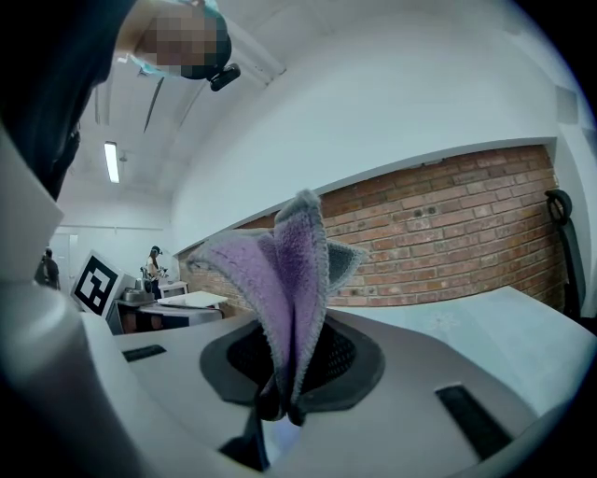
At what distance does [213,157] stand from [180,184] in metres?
1.81

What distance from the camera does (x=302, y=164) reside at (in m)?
0.75

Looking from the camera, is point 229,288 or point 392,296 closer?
point 392,296

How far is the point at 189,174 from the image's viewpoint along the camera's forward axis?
2066 millimetres

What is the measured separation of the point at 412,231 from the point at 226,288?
1.72m

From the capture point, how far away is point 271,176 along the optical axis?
887 mm

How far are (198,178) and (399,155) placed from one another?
2347 mm

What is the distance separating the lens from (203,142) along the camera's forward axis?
1788 mm

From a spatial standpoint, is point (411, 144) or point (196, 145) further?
point (196, 145)

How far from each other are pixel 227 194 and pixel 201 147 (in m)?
1.50

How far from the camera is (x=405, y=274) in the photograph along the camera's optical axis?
1.879ft

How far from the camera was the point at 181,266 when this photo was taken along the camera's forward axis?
264.9 centimetres

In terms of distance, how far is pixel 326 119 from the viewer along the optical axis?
66.3 cm

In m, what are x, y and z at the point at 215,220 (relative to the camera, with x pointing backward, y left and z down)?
(-1.323, 0.836, -0.159)

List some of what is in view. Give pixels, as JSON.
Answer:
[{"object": "cloth", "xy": [291, 272]}]

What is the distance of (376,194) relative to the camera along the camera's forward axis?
0.67 metres

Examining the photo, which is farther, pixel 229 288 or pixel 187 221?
pixel 187 221

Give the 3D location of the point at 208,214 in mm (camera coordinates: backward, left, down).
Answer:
(-1444, 1015, -252)
